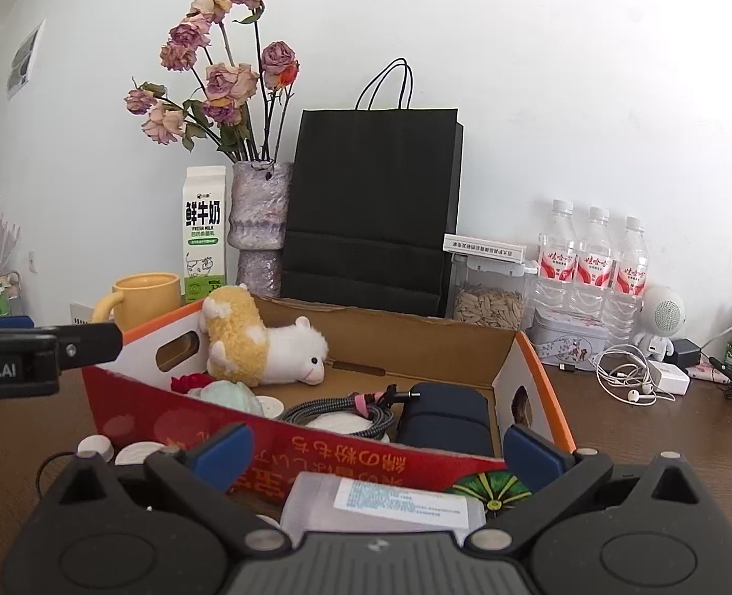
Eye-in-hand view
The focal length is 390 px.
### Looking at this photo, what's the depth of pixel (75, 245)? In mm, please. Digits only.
1005

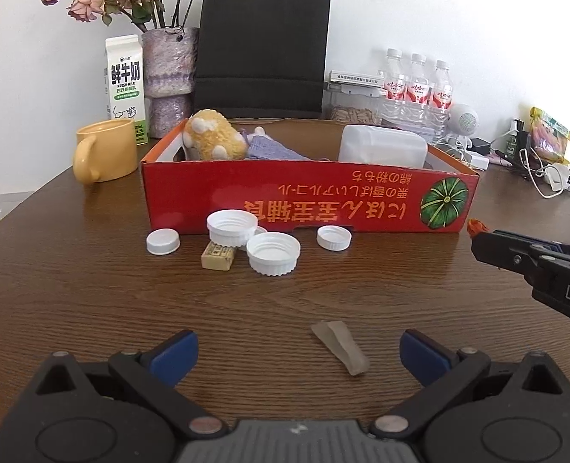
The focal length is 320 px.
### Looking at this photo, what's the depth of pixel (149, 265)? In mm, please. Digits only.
243

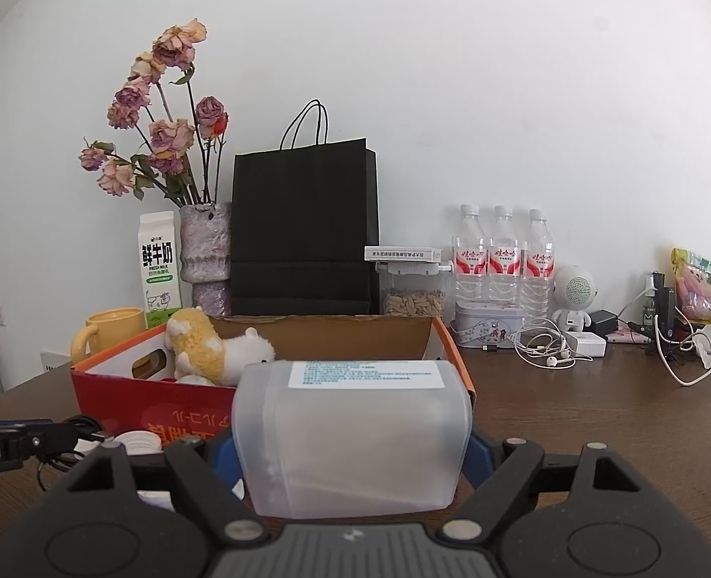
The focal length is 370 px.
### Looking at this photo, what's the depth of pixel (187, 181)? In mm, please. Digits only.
619

